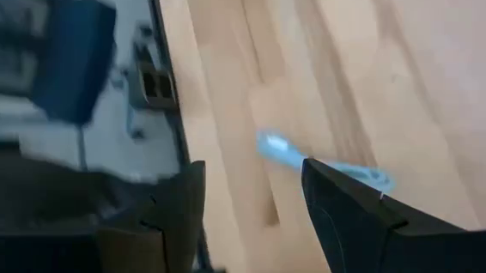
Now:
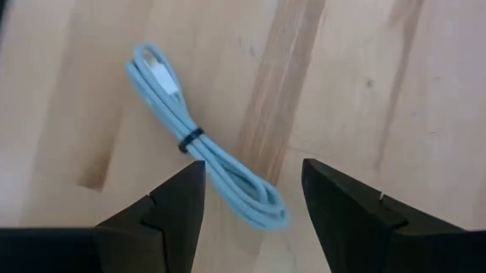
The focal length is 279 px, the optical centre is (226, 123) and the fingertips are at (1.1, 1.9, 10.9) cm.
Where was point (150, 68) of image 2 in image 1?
[268, 141]
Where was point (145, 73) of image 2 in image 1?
[267, 145]
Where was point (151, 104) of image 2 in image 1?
[278, 158]
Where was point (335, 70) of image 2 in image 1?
[368, 82]
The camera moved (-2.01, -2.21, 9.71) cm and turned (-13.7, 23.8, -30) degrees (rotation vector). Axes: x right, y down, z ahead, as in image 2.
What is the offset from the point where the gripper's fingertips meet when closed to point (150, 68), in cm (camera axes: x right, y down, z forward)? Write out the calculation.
Match in image 1: (268, 141)
Lens distortion: small
Without the rotation = (268, 141) rotated by (13.7, -23.8, 30) degrees = (157, 64)
Disparity in x = 157 − 150 = 7 px, too small to triangulate
Estimated depth ≈ 13.4 cm
Right of the camera = (x − centre x) × depth ÷ focal length = (150 − 226) × 13.4 ÷ 279 = -3.7 cm
Down from the camera = (y − centre y) × depth ÷ focal length = (68 − 123) × 13.4 ÷ 279 = -2.6 cm
Offset = (right, down, depth) − fingertips = (-3.7, -2.6, 13.4) − (1.1, 1.9, 10.9) = (-4.8, -4.5, 2.5) cm
Between the fingers? no
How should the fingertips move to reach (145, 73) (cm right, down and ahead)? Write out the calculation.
Match in image 1: (267, 145)
Lens distortion: small
Without the rotation = (267, 145) rotated by (13.7, -23.8, 30) degrees = (154, 67)
Disparity in x = 154 − 145 = 9 px, too small to triangulate
Estimated depth ≈ 13.2 cm
Right of the camera = (x − centre x) × depth ÷ focal length = (145 − 226) × 13.2 ÷ 279 = -3.8 cm
Down from the camera = (y − centre y) × depth ÷ focal length = (73 − 123) × 13.2 ÷ 279 = -2.4 cm
Offset = (right, down, depth) − fingertips = (-3.8, -2.4, 13.2) − (1.1, 1.9, 10.9) = (-4.9, -4.3, 2.3) cm
Between the fingers? no
